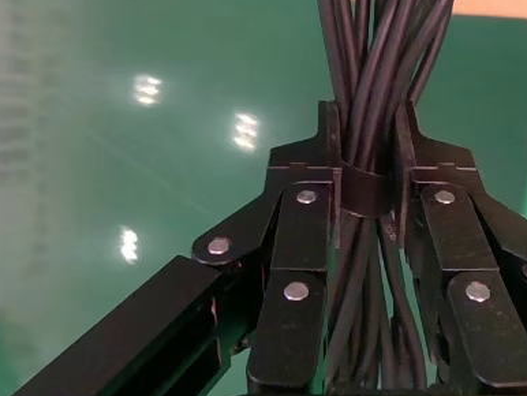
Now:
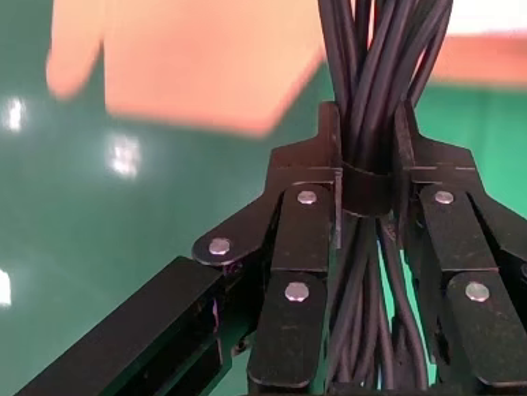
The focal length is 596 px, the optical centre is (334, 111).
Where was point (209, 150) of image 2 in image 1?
[465, 61]
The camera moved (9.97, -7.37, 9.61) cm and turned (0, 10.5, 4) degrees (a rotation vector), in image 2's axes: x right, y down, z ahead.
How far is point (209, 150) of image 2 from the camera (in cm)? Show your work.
In image 1: (465, 61)
Lens distortion: small
Without the rotation = (465, 61) rotated by (0, -10.5, -4) degrees = (350, 57)
Shift in x = 350 - 209 = 141 px
Pixels from centre = 350 - 334 = 16 px
Depth = (focal length × move right - pixels from centre × move ahead) / shift = (596 × 9.97 - 16 × 9.61) / 141 = (5942.12 - 153.76) / 141 = 5788.36 / 141 = 41.1 cm
